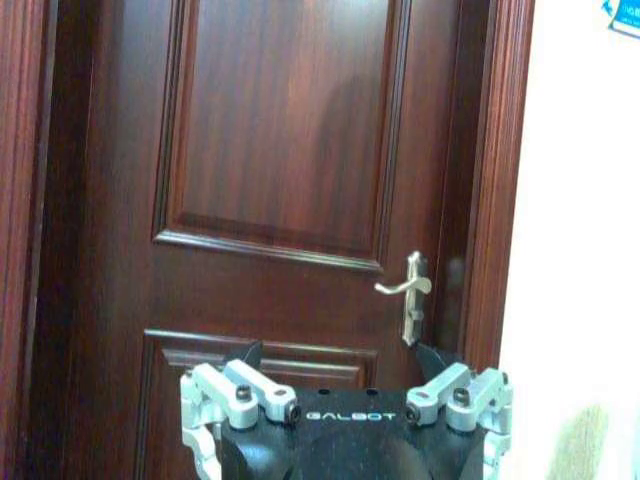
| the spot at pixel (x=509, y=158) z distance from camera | 21.2 in. |
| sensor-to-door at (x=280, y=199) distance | 23.1 in. |
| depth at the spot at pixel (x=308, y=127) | 23.4 in. |
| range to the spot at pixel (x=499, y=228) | 21.0 in. |
